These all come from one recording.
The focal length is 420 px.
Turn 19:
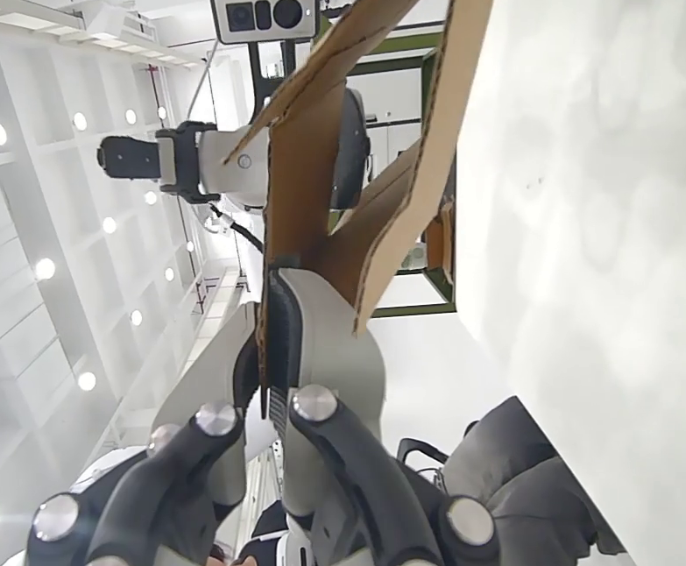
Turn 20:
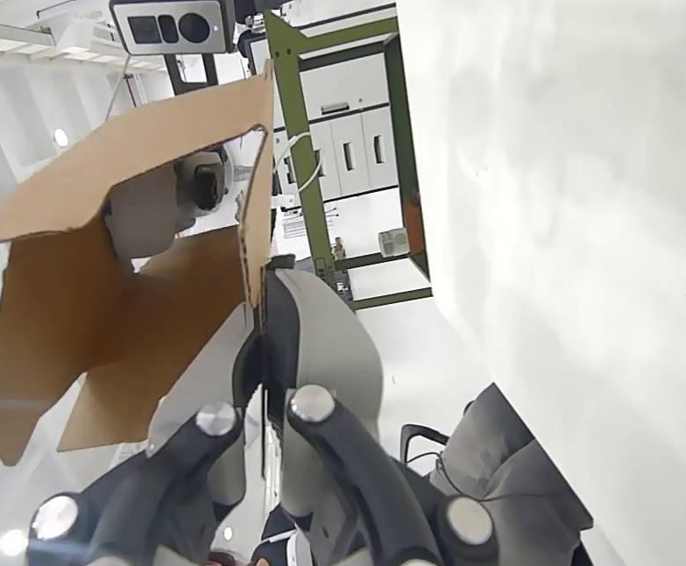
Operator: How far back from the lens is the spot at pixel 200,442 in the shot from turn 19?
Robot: 0.08m.
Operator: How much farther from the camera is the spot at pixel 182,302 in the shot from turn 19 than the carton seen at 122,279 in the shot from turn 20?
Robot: 6.26m.
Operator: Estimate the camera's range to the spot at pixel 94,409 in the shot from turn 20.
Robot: 0.15m.
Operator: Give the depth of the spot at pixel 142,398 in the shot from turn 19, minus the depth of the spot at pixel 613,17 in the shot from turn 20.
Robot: 5.18m.
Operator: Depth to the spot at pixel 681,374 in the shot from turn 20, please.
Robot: 0.23m.
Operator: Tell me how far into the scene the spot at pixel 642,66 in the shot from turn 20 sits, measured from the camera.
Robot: 0.21m.
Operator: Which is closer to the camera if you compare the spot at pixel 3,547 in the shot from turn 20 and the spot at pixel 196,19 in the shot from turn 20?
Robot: The spot at pixel 196,19 in the shot from turn 20.
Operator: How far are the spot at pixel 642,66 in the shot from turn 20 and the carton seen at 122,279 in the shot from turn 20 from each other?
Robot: 0.27m.
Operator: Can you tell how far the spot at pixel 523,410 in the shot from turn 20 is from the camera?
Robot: 0.45m.
